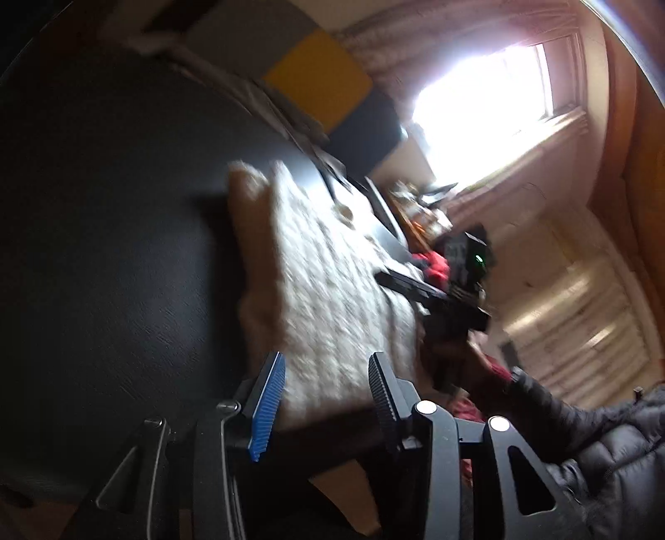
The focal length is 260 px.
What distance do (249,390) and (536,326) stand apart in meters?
3.534

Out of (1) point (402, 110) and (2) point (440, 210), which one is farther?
(2) point (440, 210)

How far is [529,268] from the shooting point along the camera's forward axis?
98.50 inches

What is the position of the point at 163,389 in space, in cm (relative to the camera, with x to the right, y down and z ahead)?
(-8.4, 5.2, 10.5)

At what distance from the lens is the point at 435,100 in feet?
3.973

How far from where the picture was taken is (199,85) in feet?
1.066

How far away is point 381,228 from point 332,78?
0.694 metres

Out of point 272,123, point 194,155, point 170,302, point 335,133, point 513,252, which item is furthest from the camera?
point 513,252

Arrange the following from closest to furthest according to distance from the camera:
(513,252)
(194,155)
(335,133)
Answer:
(194,155) → (335,133) → (513,252)

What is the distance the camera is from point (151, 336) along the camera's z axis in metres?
0.114

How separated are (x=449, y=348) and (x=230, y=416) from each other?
1.032ft

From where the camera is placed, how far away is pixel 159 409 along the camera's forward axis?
97 mm

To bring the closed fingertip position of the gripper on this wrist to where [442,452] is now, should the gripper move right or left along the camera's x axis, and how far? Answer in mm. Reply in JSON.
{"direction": "right", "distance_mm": 30}

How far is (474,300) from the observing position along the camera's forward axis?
28.8 cm

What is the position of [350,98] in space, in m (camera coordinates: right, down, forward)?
(0.108, -0.829, 0.889)

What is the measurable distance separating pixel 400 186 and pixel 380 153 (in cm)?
51.0

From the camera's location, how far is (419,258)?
0.979 metres

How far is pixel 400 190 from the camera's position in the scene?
5.351 feet

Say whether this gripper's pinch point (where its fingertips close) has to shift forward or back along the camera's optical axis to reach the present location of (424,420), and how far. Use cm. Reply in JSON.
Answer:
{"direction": "back", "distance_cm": 6.5}

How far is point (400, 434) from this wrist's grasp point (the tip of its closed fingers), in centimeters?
6.8

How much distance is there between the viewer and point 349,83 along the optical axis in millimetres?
833

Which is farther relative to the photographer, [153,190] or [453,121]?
[453,121]

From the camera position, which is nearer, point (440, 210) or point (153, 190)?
point (153, 190)

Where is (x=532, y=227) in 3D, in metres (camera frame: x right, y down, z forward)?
(2.581, -0.757, 2.362)

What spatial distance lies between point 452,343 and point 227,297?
0.286 m

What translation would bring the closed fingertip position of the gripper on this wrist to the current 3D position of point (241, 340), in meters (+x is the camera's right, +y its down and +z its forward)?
(-0.057, 0.000, 0.033)

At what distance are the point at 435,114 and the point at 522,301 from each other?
2575 mm
